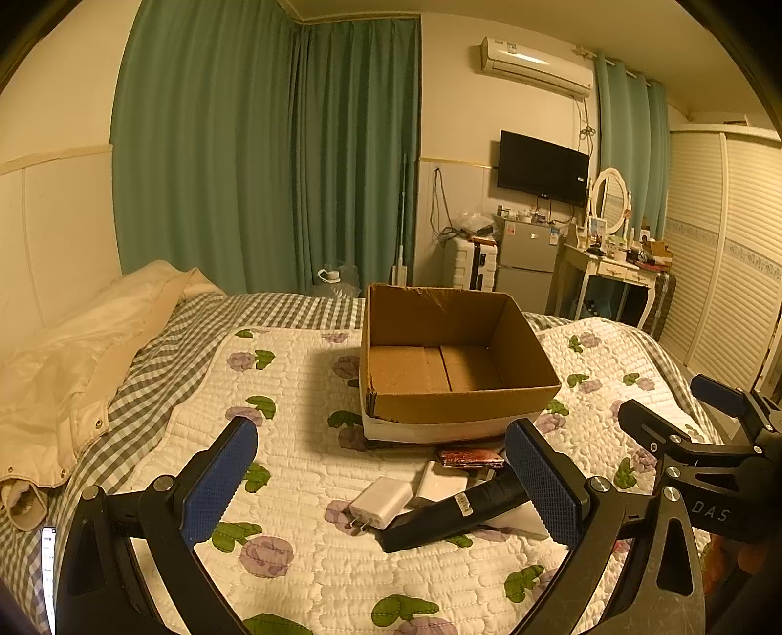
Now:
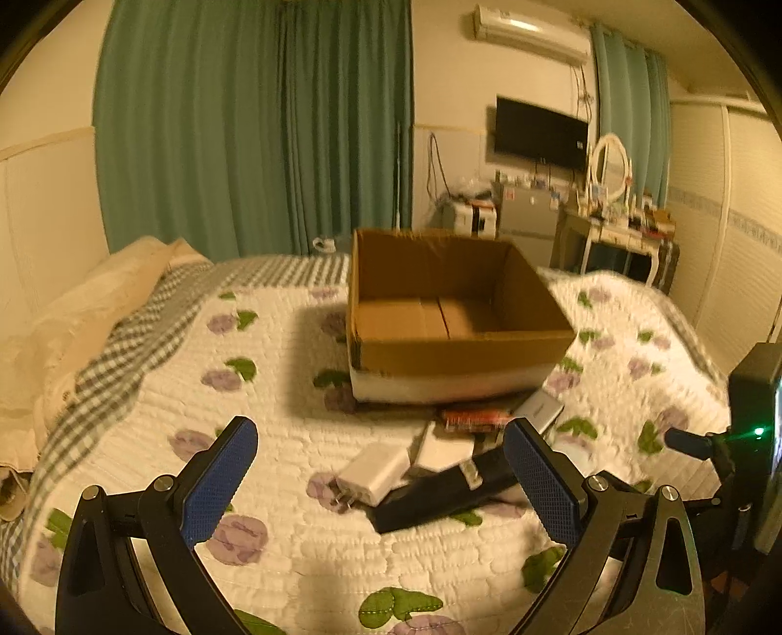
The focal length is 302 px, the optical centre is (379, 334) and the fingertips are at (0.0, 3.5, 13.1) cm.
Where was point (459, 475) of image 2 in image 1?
[454, 505]
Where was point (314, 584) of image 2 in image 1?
[334, 592]
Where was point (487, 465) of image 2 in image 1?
[477, 497]
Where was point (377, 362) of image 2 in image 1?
[388, 411]
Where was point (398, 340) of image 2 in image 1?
[407, 393]
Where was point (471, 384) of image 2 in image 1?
[467, 428]
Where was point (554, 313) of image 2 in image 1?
[544, 366]
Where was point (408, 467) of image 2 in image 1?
[411, 498]
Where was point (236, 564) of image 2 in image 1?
[267, 577]
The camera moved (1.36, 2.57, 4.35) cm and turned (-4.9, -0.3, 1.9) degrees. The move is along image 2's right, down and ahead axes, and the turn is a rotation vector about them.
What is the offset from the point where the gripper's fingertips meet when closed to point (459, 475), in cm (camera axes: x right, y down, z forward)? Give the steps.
Match in image 1: (454, 505)
Lens distortion: too large to triangulate
Depth by eye ≈ 20.3 cm
Right of the camera ≈ 6.0 cm
Down from the camera ≈ 10.6 cm
Offset = (right, down, depth) − fingertips = (6.0, 10.6, 20.3) − (0.0, 3.5, 13.1) = (6.0, 7.1, 7.2) cm
Between the fingers? no
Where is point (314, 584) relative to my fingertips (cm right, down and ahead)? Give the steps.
Match in image 1: (334, 592)
Lens distortion: too large to triangulate
Depth by eye ≈ 13.9 cm
Right of the camera ≈ -4.2 cm
Down from the camera ≈ 16.0 cm
Offset = (right, down, depth) − fingertips = (-4.2, 16.0, 13.9) − (0.0, 3.5, 13.1) = (-4.2, 12.5, 0.8) cm
Between the fingers? no
